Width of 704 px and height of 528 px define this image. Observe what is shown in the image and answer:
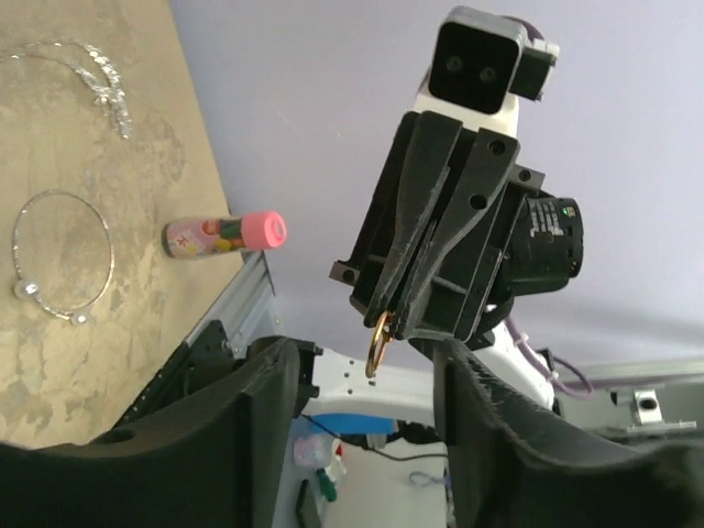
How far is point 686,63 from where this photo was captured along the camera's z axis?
0.567 m

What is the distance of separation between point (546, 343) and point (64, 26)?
766mm

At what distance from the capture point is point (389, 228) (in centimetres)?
23.3

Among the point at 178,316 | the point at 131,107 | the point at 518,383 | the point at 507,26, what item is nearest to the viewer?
the point at 507,26

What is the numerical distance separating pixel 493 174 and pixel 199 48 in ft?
1.956

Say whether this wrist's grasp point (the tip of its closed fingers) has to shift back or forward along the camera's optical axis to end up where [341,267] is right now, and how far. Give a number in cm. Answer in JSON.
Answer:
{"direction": "forward", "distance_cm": 10.3}

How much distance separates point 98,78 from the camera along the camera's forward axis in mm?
471

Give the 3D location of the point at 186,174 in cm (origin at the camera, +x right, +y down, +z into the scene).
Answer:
(-20.4, -11.2, 61.0)

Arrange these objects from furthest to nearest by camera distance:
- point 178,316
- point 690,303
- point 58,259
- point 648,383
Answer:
1. point 648,383
2. point 690,303
3. point 178,316
4. point 58,259

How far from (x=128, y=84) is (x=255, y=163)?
243mm

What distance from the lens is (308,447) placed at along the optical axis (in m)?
0.858

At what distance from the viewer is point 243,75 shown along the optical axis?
2.239 feet

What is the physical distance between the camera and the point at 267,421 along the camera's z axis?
10.6 centimetres

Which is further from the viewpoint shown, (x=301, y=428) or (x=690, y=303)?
(x=301, y=428)

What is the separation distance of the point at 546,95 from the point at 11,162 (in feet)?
1.934

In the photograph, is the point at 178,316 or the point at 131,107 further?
the point at 178,316

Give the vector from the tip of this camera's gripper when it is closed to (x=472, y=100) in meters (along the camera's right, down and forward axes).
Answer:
(0.058, -0.113, 0.099)

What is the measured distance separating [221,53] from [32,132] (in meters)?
0.344

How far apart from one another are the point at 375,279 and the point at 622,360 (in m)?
0.732

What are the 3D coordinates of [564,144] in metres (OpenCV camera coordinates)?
(0.301, -0.169, 0.641)

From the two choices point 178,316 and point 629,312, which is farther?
point 629,312

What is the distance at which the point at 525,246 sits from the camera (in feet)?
0.959

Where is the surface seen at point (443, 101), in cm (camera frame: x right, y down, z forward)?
(5.0, -8.8, 25.4)

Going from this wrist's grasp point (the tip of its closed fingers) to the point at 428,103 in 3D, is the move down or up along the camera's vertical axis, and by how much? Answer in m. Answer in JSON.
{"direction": "up", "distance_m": 0.113}

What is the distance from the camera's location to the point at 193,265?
0.606 m

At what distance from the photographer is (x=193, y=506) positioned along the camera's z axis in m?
0.067

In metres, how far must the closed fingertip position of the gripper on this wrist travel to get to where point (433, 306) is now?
0.082
